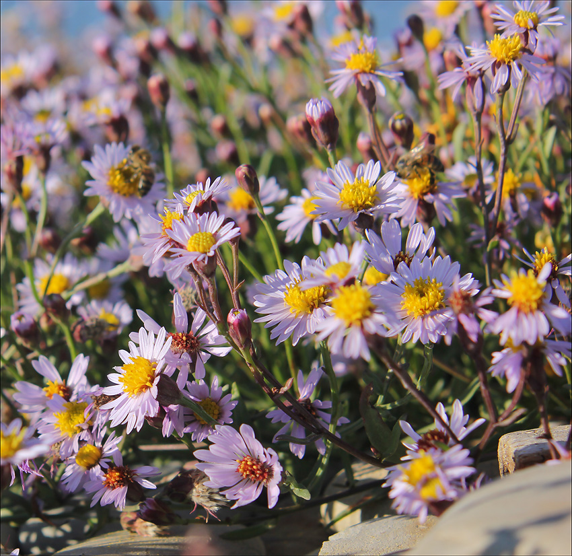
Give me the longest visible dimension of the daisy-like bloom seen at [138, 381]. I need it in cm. It's about 3.5 cm long.
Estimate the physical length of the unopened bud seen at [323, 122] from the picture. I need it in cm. It's 2.1 cm long.
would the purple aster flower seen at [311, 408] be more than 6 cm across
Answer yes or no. No.
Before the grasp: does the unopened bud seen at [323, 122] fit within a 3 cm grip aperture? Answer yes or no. Yes.
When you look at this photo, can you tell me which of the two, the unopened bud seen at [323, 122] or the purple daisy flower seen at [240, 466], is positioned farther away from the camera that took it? The unopened bud is deeper.
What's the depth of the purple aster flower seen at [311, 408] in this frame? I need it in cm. I'd say 30.2 cm.
